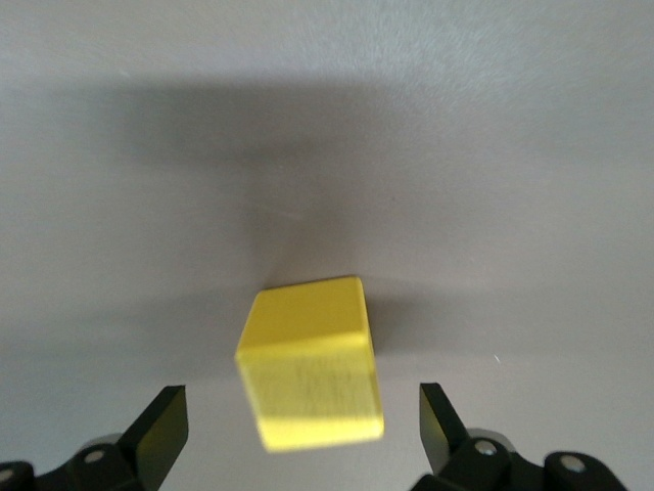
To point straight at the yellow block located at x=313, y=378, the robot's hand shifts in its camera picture up.
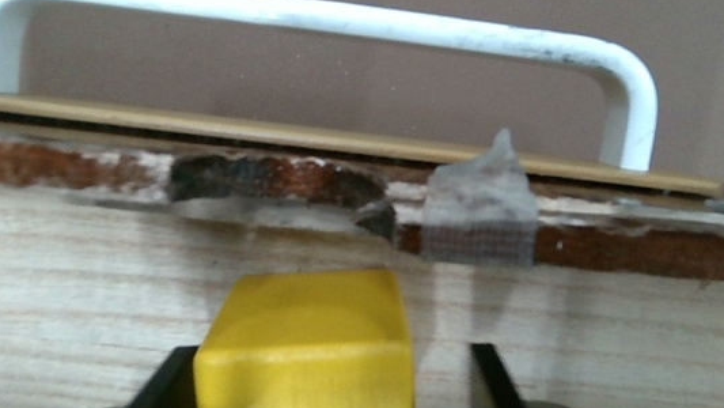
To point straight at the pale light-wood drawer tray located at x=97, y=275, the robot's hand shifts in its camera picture up.
